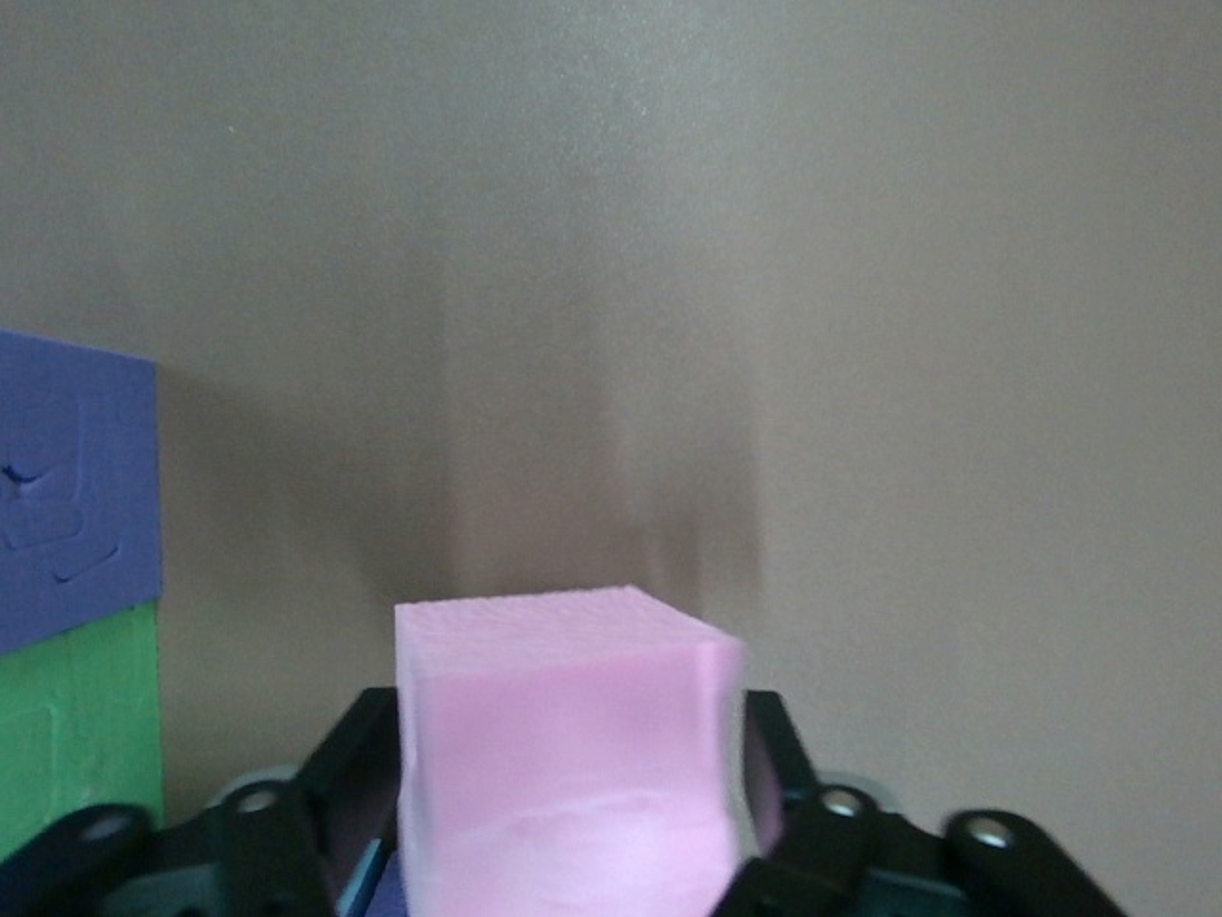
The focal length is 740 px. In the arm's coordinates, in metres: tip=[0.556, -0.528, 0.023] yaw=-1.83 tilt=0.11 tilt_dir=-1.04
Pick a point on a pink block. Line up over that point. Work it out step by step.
Pink block: pixel (564, 734)
Where the gripper would land: (570, 746)
Offset right in the image ≈ -0.001 m
Offset up in the image ≈ 0.010 m
Image right, in the arm's axes = (cos(yaw), sin(yaw)) = (cos(-1.83), sin(-1.83)) = (-0.256, -0.967)
Image up, in the arm's axes = (-sin(yaw), cos(yaw)) = (0.967, -0.256)
Move = offset right × image right + offset up × image up = -0.001 × (-0.256, -0.967) + 0.010 × (0.967, -0.256) = (0.010, -0.002) m
Goal = tip + move = (0.556, -0.528) + (0.010, -0.002) = (0.566, -0.530) m
Length of the move = √(0.010² + (-0.002)²) = 0.010 m
Lined up before the move (within 0.02 m)? 0.010 < 0.02, so yes
